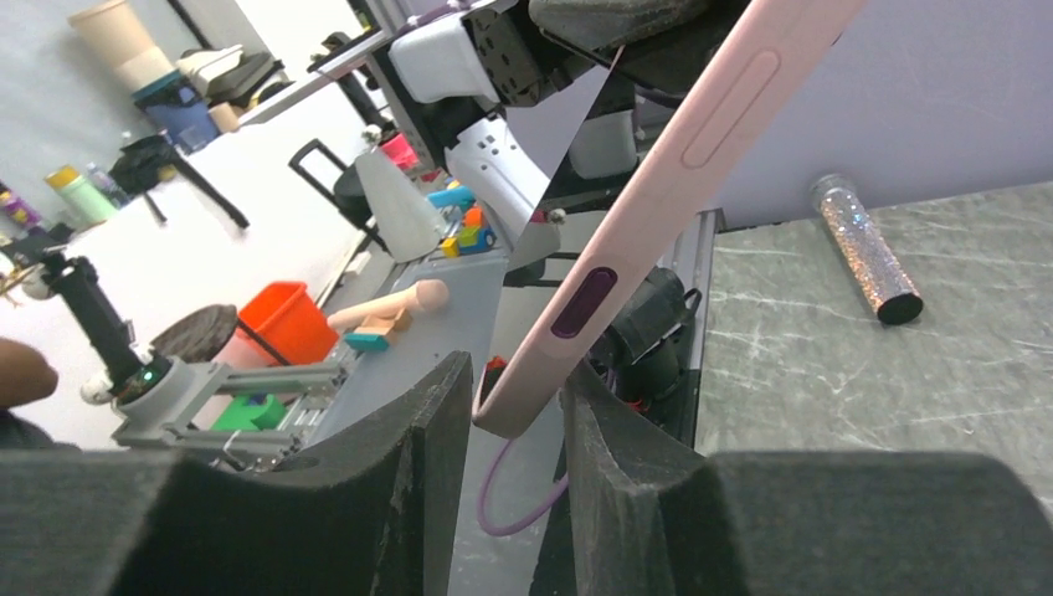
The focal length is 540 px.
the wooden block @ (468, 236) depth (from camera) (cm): 90
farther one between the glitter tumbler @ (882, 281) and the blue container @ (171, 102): blue container
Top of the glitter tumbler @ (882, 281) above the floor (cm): 4
